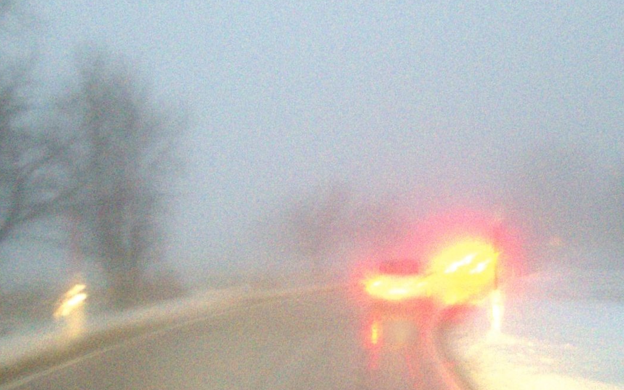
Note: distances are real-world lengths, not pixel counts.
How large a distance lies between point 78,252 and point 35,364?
12.3ft

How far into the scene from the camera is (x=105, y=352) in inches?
549

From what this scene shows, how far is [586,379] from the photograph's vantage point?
391 inches

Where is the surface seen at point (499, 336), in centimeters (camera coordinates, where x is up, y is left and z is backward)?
(-216, -299, -1516)

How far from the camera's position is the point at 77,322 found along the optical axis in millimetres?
15816

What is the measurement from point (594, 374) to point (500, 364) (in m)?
1.62

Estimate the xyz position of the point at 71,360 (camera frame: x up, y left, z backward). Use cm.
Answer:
(-214, 326, -1288)

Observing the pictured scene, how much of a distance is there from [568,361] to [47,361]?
6.94 meters

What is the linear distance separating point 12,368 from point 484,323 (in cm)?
738

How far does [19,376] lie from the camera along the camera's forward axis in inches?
445

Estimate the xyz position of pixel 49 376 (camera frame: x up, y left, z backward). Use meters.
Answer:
(-2.06, 3.13, -11.32)

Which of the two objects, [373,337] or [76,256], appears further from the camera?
[373,337]

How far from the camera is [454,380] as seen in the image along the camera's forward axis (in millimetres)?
11823

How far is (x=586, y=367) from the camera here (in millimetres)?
11785

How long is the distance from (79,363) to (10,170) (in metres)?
7.90

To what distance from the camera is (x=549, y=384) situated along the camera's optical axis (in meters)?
9.82

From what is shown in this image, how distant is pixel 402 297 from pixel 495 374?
14462mm

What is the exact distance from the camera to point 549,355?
12838mm

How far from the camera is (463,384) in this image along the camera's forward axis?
449 inches
